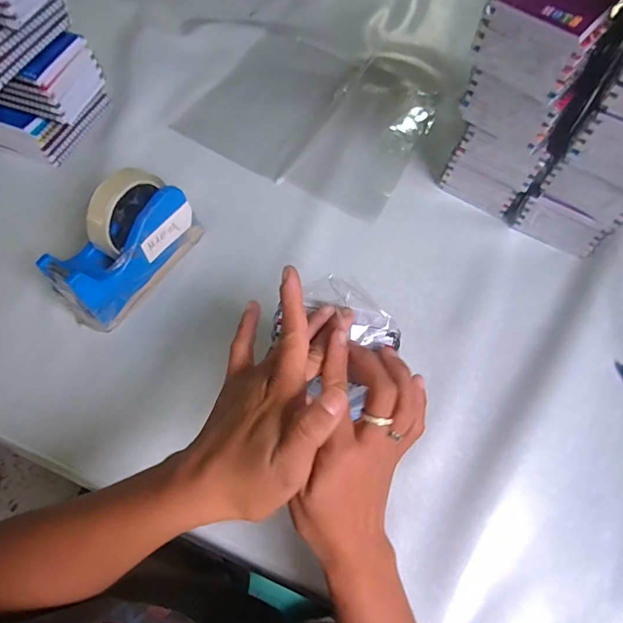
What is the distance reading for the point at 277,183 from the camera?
0.55 metres

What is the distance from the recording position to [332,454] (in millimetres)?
261

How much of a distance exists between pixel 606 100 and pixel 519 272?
0.606ft

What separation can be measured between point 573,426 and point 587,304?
139 millimetres

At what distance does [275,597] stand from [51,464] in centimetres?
33.1

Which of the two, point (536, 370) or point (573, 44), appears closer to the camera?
point (573, 44)

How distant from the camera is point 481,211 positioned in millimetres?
536

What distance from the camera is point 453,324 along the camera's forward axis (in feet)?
1.53

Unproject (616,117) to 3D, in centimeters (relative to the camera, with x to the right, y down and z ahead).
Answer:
(26.3, -16.7, 37.2)

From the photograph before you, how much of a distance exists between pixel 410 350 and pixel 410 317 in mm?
39

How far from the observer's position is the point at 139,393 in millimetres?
428

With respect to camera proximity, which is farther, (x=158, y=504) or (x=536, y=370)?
(x=536, y=370)

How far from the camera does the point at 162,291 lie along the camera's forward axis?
47.5 centimetres

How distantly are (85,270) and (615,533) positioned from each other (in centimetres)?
55.4

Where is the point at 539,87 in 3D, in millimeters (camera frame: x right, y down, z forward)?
(196, -193, 373)

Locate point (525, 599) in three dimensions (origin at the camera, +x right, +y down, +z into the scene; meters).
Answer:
(0.175, 0.236, 0.350)

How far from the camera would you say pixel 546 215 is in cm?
49.1

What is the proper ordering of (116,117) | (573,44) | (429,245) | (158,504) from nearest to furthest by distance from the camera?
(158,504) < (573,44) < (429,245) < (116,117)

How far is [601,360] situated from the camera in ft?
1.45

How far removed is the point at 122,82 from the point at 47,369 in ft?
1.42

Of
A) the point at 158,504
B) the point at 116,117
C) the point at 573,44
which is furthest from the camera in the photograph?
the point at 116,117

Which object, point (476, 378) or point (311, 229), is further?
point (311, 229)

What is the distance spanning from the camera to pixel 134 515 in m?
0.25
